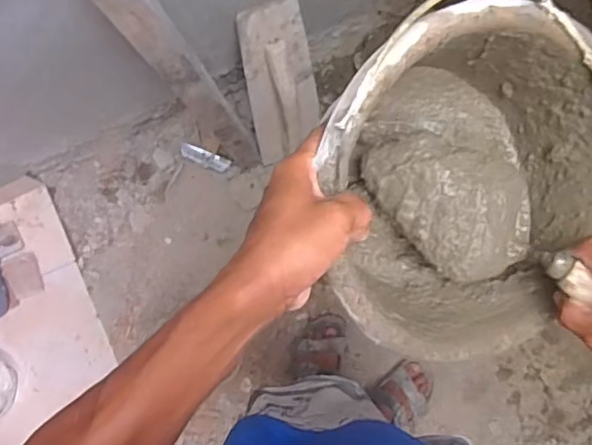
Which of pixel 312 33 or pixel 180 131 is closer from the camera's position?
pixel 312 33

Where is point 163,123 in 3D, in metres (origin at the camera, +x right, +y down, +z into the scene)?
(-0.301, -0.224, 1.363)

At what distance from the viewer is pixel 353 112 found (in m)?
0.375

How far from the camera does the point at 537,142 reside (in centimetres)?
51.6

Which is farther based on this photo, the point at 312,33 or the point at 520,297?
the point at 312,33

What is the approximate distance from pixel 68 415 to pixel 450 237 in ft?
0.993

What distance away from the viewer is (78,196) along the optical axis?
139.9 centimetres

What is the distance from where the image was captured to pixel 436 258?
18.86 inches

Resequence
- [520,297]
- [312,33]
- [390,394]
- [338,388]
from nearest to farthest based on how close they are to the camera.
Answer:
1. [520,297]
2. [338,388]
3. [312,33]
4. [390,394]

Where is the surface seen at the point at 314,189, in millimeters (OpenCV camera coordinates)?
(12, -21, 386)

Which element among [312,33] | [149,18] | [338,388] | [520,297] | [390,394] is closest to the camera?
[520,297]

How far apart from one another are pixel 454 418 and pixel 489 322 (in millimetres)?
914

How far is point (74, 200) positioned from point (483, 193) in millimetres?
1147

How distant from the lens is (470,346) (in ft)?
1.541

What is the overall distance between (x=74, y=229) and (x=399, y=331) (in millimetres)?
1136

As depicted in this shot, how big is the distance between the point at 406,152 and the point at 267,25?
0.667 meters

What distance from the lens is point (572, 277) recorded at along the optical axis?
43.9cm

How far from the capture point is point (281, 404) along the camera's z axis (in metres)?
0.793

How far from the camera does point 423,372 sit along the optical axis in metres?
1.320

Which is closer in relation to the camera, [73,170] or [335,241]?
[335,241]

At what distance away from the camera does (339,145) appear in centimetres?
38.6

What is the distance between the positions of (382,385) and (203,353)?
1.016 m

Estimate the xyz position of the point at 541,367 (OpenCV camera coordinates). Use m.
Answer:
(0.527, 0.314, 1.325)
